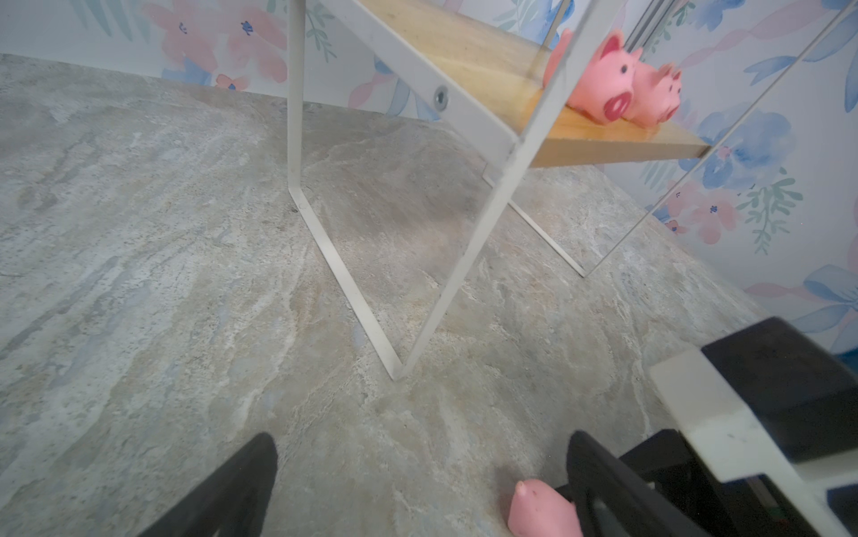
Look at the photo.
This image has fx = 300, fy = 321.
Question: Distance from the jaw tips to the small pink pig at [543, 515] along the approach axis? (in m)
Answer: I'd say 0.028m.

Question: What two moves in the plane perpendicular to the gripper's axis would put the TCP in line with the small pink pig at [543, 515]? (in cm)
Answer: Go 6.7cm right and 9.3cm down.

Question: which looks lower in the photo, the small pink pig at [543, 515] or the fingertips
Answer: In the photo, the small pink pig at [543, 515] appears lower than the fingertips.

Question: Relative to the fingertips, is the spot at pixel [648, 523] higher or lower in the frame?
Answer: The spot at pixel [648, 523] is lower in the frame.

